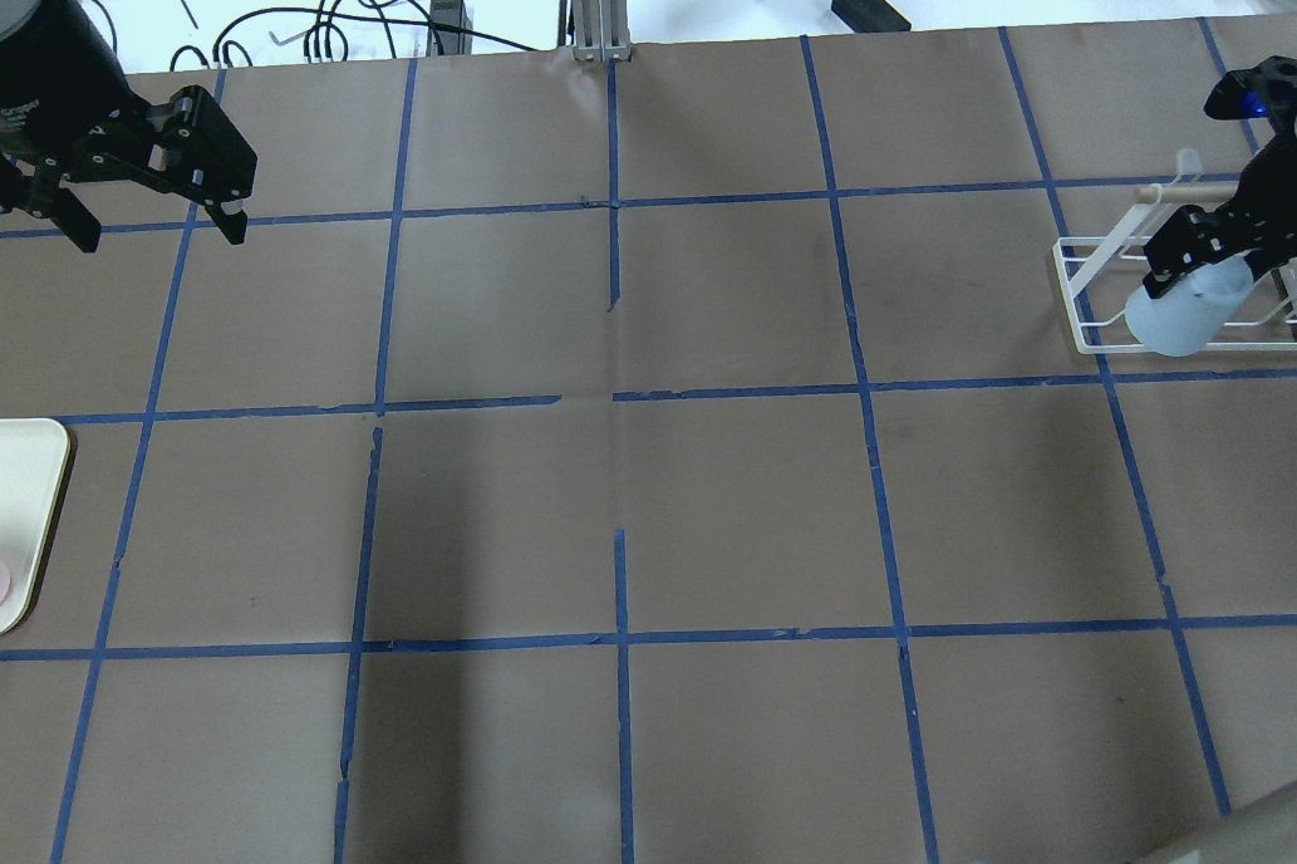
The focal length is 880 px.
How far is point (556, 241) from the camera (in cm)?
96.2
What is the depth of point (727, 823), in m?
0.717
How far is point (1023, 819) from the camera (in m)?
0.713
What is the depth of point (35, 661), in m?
0.804
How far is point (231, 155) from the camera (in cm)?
46.5
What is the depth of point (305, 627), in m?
0.801
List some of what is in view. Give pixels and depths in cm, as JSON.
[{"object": "aluminium frame post", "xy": [600, 15], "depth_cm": 100.3}, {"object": "black cable bundle", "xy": [343, 3], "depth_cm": 123.0}, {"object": "cream plastic tray", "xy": [4, 476], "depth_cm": 87.8}]
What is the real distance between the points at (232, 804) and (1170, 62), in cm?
126.1
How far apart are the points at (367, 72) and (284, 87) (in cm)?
10.4
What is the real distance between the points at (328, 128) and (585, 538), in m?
0.593
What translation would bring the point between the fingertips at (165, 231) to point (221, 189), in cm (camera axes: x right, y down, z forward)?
5.4, -1.4, -4.6
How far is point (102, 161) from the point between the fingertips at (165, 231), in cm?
8.9
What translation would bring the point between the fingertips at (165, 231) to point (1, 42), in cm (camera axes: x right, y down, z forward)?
1.3, -4.6, -16.5
